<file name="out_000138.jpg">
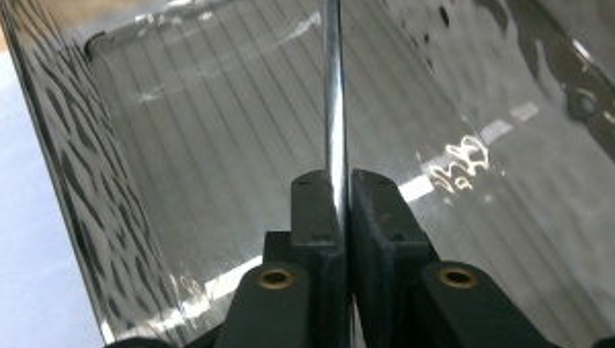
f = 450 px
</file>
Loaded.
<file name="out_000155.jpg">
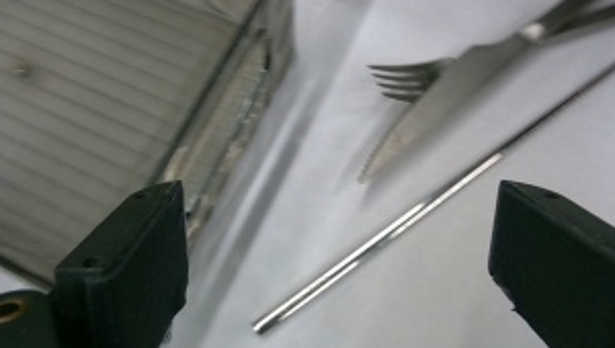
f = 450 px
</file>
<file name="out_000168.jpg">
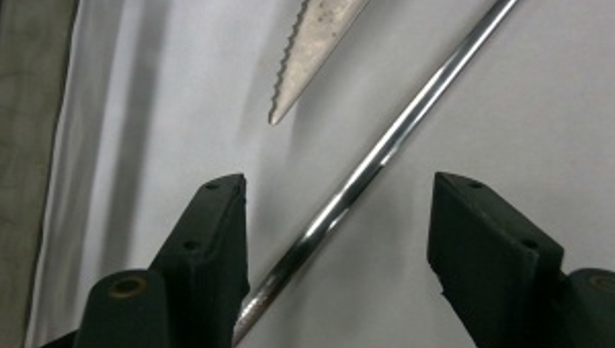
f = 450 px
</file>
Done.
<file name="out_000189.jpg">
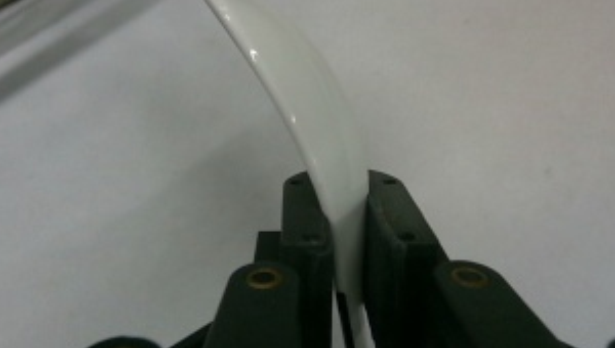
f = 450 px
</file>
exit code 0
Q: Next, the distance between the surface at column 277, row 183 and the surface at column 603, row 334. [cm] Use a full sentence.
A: A string stretched from the surface at column 277, row 183 to the surface at column 603, row 334 would measure 10.9 cm.
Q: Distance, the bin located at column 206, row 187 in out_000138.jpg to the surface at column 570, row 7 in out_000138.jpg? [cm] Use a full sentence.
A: Going straight from the bin located at column 206, row 187 in out_000138.jpg to the surface at column 570, row 7 in out_000138.jpg covers 17.1 cm.
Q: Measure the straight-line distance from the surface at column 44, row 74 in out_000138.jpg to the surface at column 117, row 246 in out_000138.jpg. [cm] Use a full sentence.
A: The surface at column 44, row 74 in out_000138.jpg and the surface at column 117, row 246 in out_000138.jpg sit about 6.7 cm from each other.
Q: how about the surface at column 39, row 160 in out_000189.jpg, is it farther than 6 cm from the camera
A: yes
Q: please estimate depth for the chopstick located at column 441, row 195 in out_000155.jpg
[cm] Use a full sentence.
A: From the lens, the chopstick located at column 441, row 195 in out_000155.jpg is about 21.7 cm away.
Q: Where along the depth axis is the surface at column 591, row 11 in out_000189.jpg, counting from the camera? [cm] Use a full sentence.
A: In camera coordinates, the surface at column 591, row 11 in out_000189.jpg has a depth of 15.6 cm.
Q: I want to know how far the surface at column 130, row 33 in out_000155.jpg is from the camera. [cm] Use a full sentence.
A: The depth of the surface at column 130, row 33 in out_000155.jpg is 24.7 cm.
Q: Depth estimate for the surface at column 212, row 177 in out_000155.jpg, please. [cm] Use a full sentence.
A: The estimated depth of the surface at column 212, row 177 in out_000155.jpg from the camera is 19.2 cm.
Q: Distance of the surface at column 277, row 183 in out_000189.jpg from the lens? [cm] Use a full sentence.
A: The surface at column 277, row 183 in out_000189.jpg sits 13.8 cm from the camera.
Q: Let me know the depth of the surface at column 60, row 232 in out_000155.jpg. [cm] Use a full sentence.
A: From the lens, the surface at column 60, row 232 in out_000155.jpg is about 21.2 cm away.
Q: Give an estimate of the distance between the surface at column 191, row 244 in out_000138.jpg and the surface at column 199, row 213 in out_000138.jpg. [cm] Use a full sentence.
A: The real-world distance between the surface at column 191, row 244 in out_000138.jpg and the surface at column 199, row 213 in out_000138.jpg is approximately 1.4 cm.
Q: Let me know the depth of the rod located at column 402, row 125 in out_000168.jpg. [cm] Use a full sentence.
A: From the lens, the rod located at column 402, row 125 in out_000168.jpg is about 12.0 cm away.
